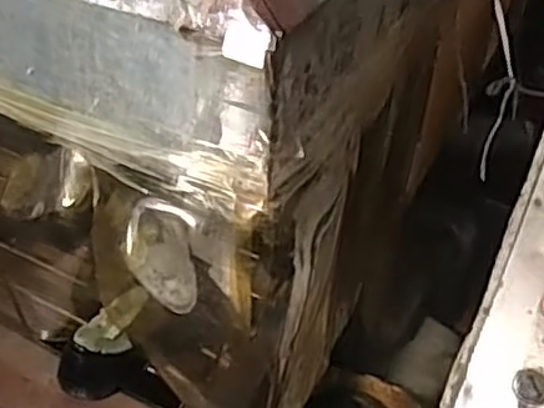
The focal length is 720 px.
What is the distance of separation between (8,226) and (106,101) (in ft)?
1.080

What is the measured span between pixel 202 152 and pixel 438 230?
3.637ft

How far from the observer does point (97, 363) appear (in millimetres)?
804

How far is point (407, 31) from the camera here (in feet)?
2.512

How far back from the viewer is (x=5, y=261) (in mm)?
839

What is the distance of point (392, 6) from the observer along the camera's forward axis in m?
0.692

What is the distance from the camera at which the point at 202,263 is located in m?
0.644

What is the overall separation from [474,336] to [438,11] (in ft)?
1.250

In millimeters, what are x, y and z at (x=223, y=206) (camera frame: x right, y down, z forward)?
(-40, 1, 584)

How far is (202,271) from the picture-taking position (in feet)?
2.121

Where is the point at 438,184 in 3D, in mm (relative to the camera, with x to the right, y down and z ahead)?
(348, -48, 1585)

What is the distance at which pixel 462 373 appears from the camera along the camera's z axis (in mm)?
859

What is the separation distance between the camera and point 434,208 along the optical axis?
159.0 centimetres

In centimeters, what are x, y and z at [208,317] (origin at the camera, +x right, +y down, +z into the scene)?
(-6.0, 10.2, 67.6)

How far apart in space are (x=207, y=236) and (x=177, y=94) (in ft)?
0.484

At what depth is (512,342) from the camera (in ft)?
2.758
